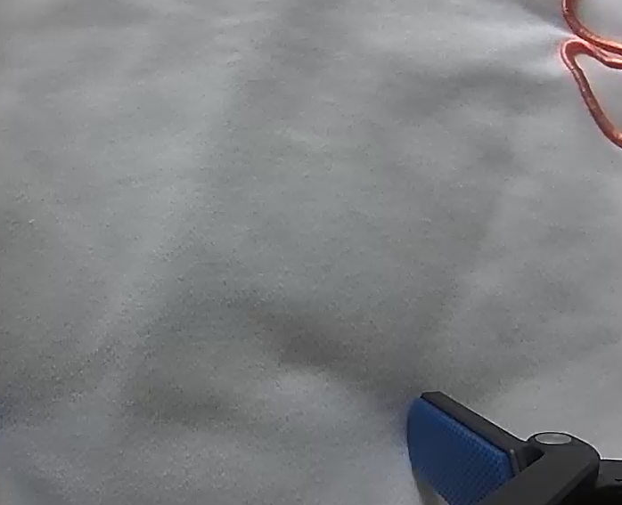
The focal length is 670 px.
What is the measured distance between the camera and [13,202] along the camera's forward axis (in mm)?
145

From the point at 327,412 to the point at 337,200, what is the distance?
1.97 inches

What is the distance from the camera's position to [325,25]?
18.2cm

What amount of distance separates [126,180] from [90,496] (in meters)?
0.073

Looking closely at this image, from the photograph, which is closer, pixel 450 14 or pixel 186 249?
pixel 186 249

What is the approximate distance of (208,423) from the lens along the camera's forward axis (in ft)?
0.441

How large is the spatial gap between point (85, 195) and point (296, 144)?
52 mm

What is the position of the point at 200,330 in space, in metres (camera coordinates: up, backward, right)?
(-0.017, -0.141, -0.023)

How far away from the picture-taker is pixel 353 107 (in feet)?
0.561

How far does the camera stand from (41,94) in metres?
0.158

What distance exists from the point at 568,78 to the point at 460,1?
4.1 cm

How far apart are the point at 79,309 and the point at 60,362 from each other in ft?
0.041

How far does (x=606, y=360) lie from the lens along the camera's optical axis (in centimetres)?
15.3

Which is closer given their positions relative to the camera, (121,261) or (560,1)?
(121,261)

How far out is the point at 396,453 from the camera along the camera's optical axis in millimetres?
138

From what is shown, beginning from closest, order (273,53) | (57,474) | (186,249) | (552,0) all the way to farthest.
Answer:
1. (57,474)
2. (186,249)
3. (273,53)
4. (552,0)

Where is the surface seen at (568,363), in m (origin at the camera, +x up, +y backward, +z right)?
(-0.026, -0.152, 0.063)

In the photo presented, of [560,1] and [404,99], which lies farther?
[560,1]

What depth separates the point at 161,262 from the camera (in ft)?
0.476

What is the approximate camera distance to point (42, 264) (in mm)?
141

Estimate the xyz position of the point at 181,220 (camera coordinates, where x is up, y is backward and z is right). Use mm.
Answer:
(7, -150, -29)

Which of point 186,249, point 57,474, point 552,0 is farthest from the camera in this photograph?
point 552,0
